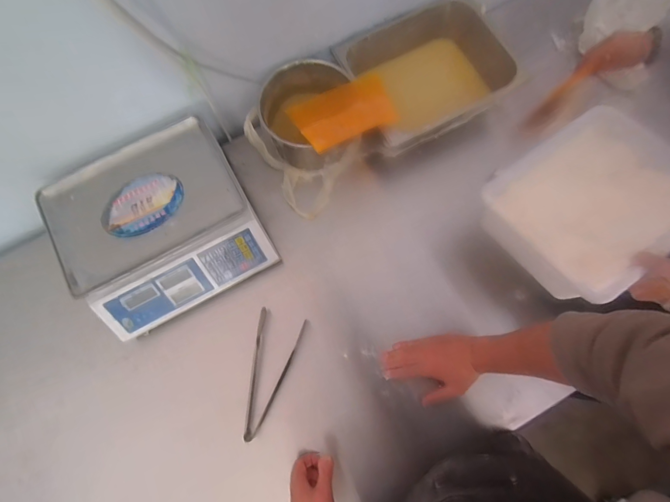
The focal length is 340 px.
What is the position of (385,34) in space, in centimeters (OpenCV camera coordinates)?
(11.1, -48.2, 75.8)

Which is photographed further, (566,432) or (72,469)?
(566,432)

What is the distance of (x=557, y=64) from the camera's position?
31.60 inches

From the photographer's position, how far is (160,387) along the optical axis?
0.682 meters

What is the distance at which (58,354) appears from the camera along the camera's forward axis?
679 mm

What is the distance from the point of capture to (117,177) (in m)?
0.646

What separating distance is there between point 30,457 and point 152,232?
49.3 cm

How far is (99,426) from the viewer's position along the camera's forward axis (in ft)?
2.207

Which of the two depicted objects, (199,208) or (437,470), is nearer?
(437,470)

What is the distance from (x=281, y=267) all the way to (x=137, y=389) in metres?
0.369

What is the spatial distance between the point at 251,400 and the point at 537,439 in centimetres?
135.3

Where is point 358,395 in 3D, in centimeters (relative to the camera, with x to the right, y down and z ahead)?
(5.1, 31.0, 72.8)

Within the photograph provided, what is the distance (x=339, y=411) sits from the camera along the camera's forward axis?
710 mm

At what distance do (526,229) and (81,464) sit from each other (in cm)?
90.5

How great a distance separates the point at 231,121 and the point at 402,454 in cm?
79.8

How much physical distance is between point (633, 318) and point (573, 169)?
34.5 centimetres

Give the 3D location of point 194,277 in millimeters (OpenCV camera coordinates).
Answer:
(-265, 51, 641)

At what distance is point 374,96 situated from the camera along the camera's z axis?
0.655m

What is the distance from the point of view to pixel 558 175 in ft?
1.934

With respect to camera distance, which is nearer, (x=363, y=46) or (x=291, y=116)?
(x=291, y=116)

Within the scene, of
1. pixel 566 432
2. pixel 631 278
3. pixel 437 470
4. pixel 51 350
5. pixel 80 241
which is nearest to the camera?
pixel 631 278

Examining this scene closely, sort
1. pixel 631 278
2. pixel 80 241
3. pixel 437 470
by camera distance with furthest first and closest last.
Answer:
1. pixel 80 241
2. pixel 437 470
3. pixel 631 278

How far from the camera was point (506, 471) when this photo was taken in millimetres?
479
